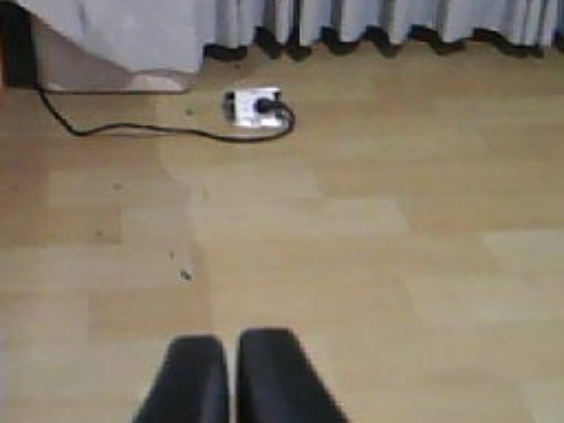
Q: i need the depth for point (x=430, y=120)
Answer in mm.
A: About 2207 millimeters
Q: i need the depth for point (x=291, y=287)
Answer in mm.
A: About 1712 millimeters
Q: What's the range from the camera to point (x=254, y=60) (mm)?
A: About 2415 millimeters
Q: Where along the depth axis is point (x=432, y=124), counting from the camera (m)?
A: About 2.198 meters
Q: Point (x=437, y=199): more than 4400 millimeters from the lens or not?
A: No
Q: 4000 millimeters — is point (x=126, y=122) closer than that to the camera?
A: Yes
